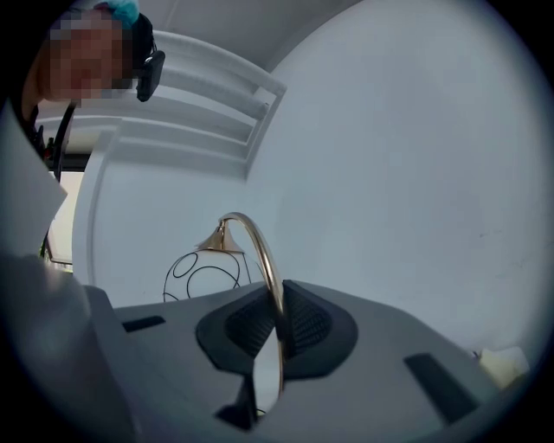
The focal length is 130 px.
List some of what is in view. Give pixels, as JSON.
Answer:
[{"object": "curved gold stem", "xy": [264, 252]}]

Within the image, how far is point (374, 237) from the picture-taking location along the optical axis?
0.295m

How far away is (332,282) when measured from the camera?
0.380m

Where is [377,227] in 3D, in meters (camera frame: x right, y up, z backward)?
(0.255, -0.023, -0.289)

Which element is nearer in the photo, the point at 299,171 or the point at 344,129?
the point at 344,129

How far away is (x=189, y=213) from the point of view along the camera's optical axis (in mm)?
683

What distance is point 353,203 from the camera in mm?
341

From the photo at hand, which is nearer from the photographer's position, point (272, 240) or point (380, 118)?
point (380, 118)

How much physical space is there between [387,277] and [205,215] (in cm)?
88.8

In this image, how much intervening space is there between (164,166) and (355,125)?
0.966 meters

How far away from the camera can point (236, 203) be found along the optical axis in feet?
2.904

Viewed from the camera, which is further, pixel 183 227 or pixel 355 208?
pixel 183 227

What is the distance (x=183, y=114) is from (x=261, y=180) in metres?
0.753

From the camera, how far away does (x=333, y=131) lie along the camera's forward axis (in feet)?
1.239

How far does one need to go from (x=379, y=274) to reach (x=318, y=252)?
0.670ft

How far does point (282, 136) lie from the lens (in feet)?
1.908

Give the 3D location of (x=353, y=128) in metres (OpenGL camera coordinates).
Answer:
(0.232, 0.281, -0.324)

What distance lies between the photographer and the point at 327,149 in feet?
1.318
